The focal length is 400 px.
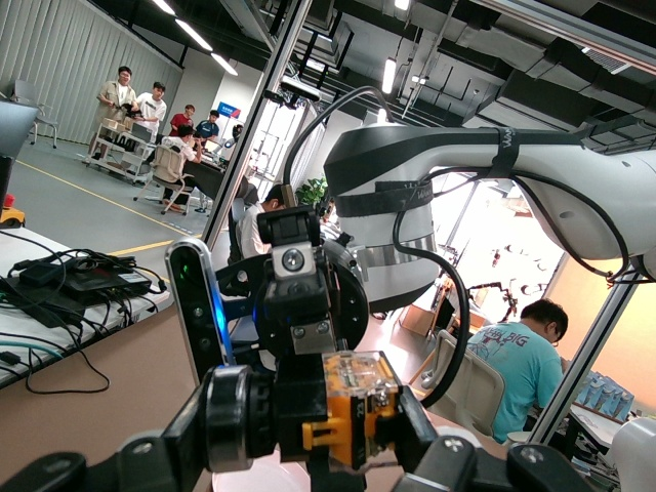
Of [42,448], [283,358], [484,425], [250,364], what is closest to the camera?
[283,358]

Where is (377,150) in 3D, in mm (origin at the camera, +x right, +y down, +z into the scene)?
(39, -84, 334)

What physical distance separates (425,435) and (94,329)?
1010mm

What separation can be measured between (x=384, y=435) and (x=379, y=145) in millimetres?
255

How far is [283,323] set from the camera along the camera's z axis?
17.4 centimetres

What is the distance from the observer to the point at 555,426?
1.228 m

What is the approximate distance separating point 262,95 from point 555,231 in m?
0.948

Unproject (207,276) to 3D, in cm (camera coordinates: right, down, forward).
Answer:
(-6.4, 1.3, 20.4)

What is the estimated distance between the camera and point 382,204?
34.1cm

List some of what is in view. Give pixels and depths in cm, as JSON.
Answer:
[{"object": "orange switch", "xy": [354, 411], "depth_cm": 12.7}]

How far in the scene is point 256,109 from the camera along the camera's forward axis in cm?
114.3

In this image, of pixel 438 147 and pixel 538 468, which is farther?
pixel 438 147

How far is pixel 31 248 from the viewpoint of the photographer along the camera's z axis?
1.169 m

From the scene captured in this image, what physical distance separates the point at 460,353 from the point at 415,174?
0.496 feet

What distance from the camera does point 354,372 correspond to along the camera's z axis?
5.59 inches

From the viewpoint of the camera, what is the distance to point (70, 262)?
1.030 m

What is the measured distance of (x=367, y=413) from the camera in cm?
12.9

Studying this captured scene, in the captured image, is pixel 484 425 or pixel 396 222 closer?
pixel 396 222
